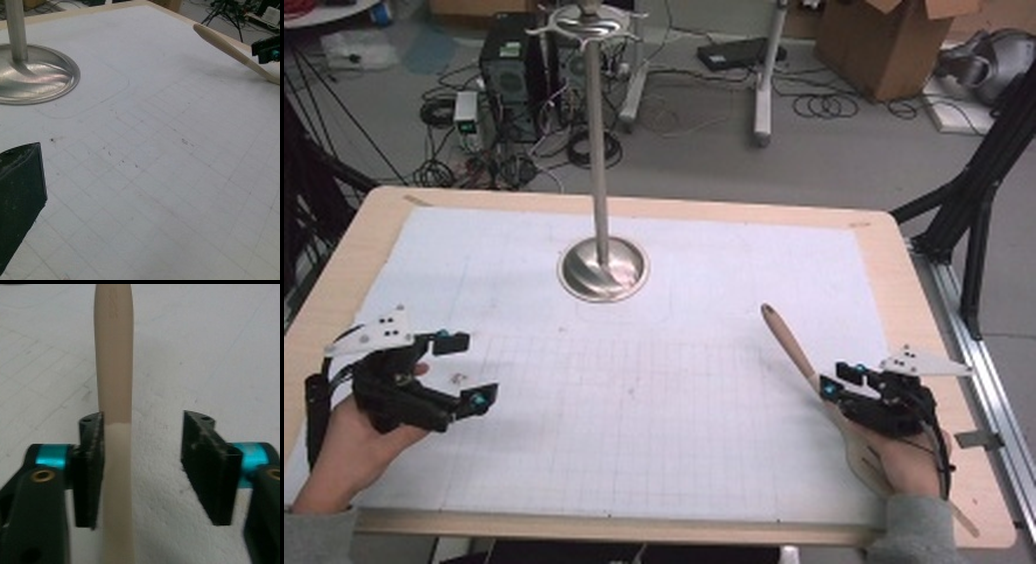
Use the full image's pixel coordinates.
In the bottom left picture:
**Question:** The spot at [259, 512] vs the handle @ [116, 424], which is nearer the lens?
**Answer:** the spot at [259, 512]

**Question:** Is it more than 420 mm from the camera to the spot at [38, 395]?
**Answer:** no

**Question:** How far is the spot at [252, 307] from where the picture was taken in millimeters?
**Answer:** 240 mm

